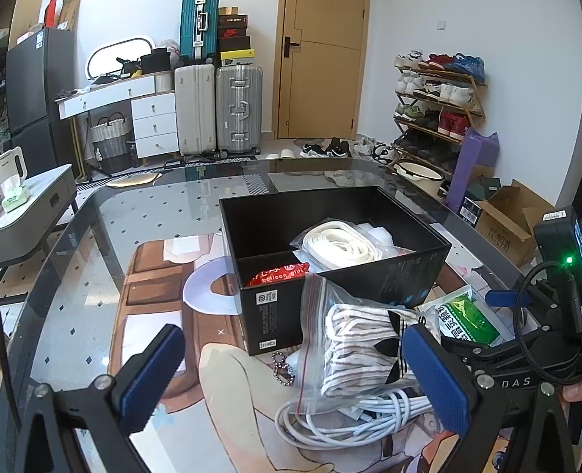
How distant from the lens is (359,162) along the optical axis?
0.632m

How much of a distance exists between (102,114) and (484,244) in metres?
2.533

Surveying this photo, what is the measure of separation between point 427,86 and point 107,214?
1.835 m

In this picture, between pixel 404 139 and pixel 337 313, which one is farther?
pixel 404 139

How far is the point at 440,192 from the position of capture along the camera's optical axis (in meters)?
1.456

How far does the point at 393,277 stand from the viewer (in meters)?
0.183

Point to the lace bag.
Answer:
[356, 346]

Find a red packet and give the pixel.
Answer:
[279,274]

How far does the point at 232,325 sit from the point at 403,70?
205.9 cm

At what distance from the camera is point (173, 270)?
25.4 centimetres

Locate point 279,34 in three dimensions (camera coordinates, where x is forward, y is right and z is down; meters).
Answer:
(1.853, -0.112, -1.845)

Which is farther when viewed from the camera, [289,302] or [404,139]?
[404,139]

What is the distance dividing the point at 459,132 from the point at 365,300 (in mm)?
1583

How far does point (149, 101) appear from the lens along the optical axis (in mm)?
1516

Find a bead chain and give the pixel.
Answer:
[282, 369]

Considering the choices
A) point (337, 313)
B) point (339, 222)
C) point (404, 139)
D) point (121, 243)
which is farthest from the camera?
point (404, 139)

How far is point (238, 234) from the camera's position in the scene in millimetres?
253

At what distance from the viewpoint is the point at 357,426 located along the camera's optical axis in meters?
0.120

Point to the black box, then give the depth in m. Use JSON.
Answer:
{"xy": [339, 206], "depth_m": 0.275}

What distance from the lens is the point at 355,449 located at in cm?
12.1

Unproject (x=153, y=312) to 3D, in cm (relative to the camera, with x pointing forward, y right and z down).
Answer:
(20.6, -12.6, 6.7)
